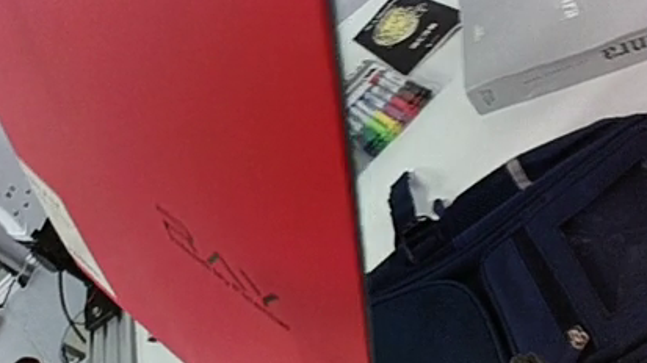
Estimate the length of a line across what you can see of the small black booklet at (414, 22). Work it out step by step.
Actual size ~ 10.9 cm
Endpoints: (379, 58), (436, 1)
Apparent size = sqrt((436 - 379)**2 + (58 - 1)**2) = 81 px
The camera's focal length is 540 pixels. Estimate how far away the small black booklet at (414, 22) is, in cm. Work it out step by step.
Distance = focal length * actual size / apparent size = 540 * 10.9 / 81 = 72.7 cm
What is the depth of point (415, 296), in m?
0.371
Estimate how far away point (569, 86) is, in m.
0.464
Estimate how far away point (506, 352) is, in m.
0.305
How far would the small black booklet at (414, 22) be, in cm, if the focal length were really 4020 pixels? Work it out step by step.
Distance = focal length * actual size / apparent size = 4020 * 10.9 / 81 = 541.0 cm
